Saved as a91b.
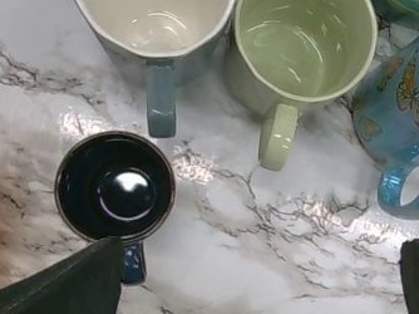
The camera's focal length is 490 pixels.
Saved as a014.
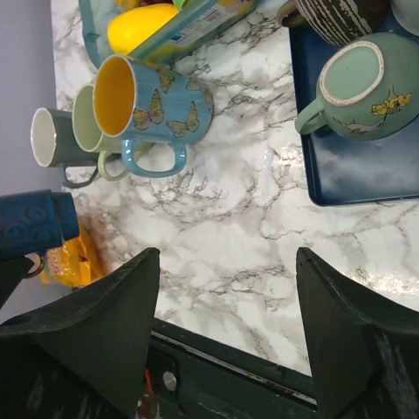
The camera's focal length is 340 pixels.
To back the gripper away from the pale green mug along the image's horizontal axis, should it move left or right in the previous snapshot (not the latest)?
Left
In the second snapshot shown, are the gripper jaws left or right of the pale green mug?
Right
